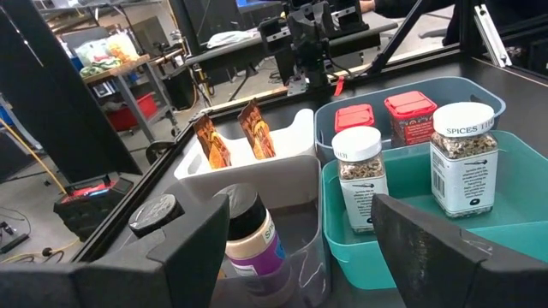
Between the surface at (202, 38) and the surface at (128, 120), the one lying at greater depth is the surface at (128, 120).
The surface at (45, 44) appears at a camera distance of 2.2m.
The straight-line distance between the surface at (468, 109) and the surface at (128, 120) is 3.3m.
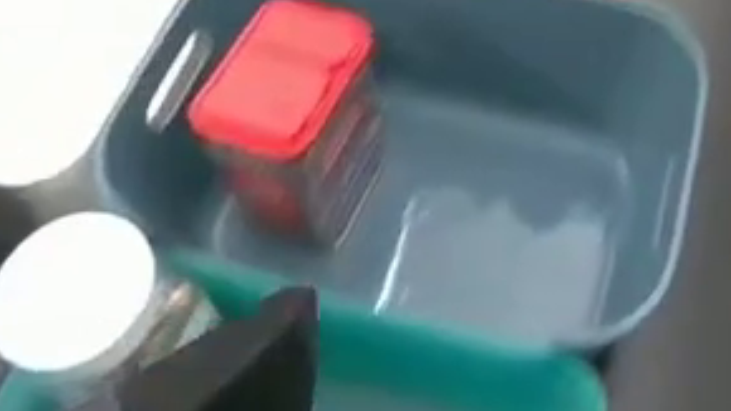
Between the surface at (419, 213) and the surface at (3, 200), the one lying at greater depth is the surface at (419, 213).
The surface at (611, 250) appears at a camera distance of 0.3m.
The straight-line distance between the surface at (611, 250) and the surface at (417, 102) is 0.1m.
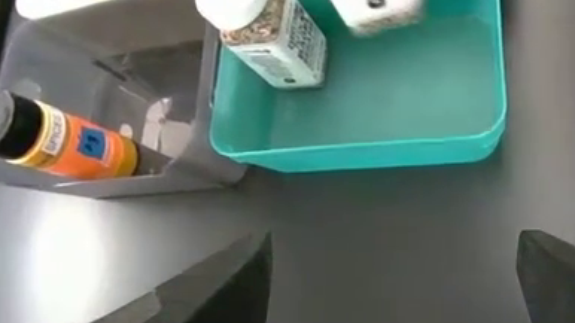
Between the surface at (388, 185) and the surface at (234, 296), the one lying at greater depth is the surface at (388, 185).
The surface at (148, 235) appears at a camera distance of 0.4m.
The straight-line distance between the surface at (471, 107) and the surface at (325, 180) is 0.1m.
